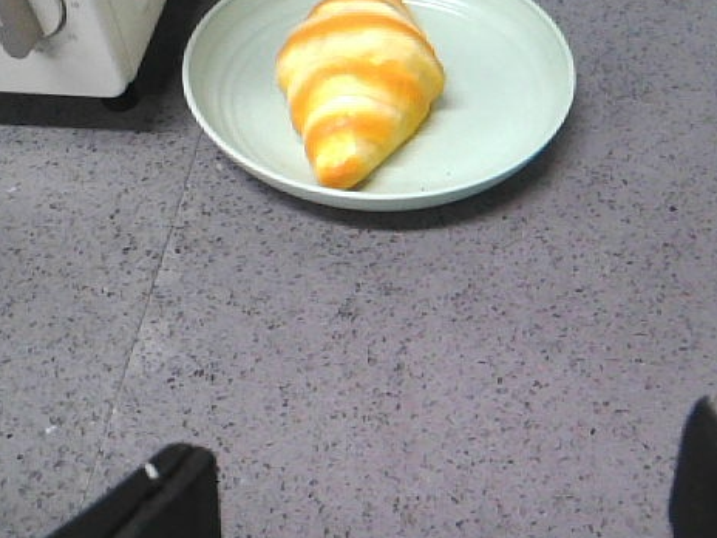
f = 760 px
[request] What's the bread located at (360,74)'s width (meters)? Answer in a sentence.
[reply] The span of the bread located at (360,74) from edge to edge is 0.076m.
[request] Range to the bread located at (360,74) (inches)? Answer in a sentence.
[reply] From where the picture was taken, the bread located at (360,74) is about 14.0in away.
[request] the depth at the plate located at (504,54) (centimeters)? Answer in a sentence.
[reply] The camera sees the plate located at (504,54) at a depth of 42.3cm.
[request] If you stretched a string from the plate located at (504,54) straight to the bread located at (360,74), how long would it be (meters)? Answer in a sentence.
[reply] In the real scene, the plate located at (504,54) and the bread located at (360,74) are separated by 0.104m, point to point.
